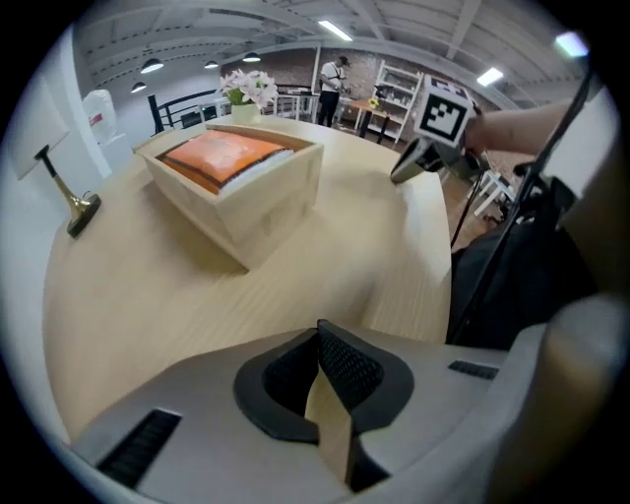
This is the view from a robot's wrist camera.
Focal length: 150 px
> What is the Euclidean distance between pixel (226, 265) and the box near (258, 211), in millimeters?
73
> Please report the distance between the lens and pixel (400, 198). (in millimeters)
242
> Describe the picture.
A gripper's view of a light wooden table holding an open wooden box with an orange package inside, with flowers behind it, an arm with a second gripper at the right, and a person standing in the background of a bright room.
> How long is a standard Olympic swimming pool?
50 metres
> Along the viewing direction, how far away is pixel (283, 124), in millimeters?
439
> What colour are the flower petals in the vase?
The petals are pale pink.
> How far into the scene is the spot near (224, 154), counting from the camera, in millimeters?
106
